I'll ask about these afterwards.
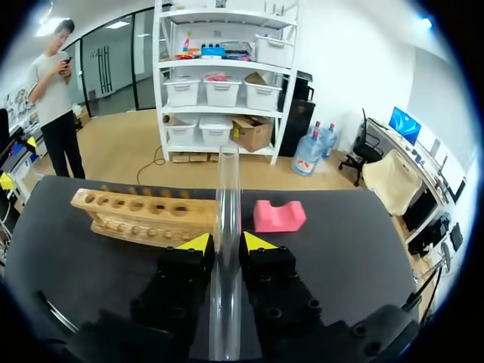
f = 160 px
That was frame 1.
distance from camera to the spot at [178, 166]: 157.7 centimetres
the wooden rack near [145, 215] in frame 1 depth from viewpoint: 16.8 centimetres
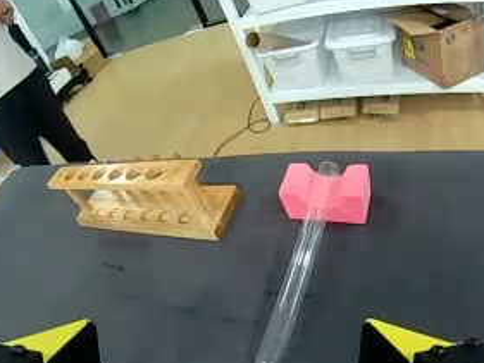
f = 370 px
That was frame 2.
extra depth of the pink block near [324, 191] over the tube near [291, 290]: 4.7 centimetres
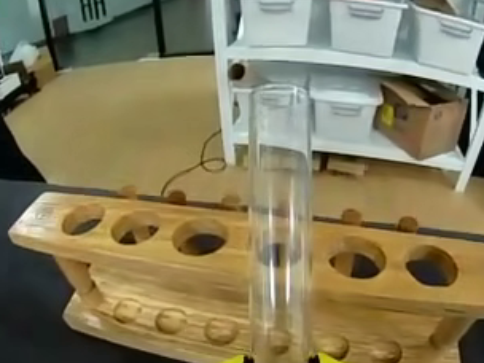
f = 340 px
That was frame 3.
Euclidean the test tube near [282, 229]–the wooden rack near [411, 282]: 5.0 centimetres
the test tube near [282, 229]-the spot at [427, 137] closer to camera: the test tube near [282, 229]
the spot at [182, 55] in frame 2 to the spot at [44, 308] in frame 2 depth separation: 278.6 centimetres
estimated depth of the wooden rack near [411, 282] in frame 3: 10.4 centimetres
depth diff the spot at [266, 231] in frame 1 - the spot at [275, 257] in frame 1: 18.6 centimetres
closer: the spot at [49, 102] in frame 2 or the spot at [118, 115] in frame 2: the spot at [49, 102] in frame 2
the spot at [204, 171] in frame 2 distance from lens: 47.9 centimetres
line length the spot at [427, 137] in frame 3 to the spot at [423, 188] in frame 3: 27.5 centimetres
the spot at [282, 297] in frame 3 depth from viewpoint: 9.9 centimetres
